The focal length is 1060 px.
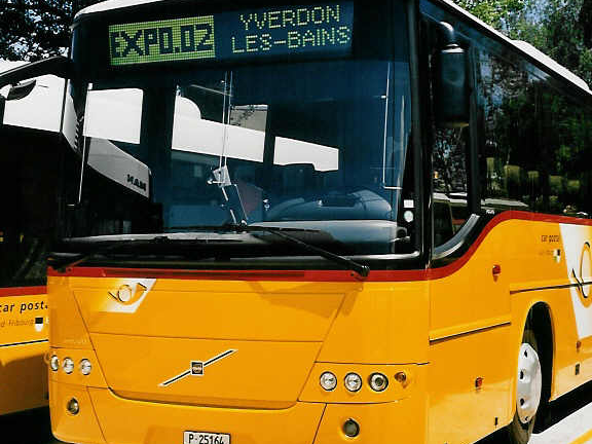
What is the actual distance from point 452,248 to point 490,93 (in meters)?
1.77

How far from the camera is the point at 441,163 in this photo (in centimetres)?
670

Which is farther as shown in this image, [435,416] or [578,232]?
[578,232]

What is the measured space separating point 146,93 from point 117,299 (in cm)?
138

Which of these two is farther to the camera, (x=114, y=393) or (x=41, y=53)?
(x=41, y=53)

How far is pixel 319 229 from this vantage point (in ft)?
20.6

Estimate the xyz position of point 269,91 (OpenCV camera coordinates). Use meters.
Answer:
(-0.16, -0.81, 6.66)

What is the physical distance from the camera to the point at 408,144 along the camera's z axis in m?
6.31

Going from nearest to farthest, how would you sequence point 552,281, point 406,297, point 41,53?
point 406,297, point 552,281, point 41,53

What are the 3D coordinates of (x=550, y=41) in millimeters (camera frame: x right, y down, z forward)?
(9451, -6697, 39621)

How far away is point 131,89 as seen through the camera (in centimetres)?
704

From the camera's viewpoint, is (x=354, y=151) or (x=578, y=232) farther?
(x=578, y=232)

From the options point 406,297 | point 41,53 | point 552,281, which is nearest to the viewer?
point 406,297

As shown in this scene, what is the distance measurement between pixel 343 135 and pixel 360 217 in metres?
0.51

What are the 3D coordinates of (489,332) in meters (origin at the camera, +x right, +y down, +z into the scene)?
(1.39, 0.79, 7.60)

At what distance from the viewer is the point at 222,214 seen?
21.5 feet

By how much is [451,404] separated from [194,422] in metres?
1.65

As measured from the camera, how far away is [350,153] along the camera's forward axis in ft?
20.8

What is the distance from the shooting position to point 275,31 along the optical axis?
21.9 feet

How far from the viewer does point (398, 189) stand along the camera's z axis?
6.26 m

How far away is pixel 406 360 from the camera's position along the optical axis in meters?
6.23

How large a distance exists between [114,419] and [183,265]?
1.13 metres

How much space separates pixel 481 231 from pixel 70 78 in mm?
3055
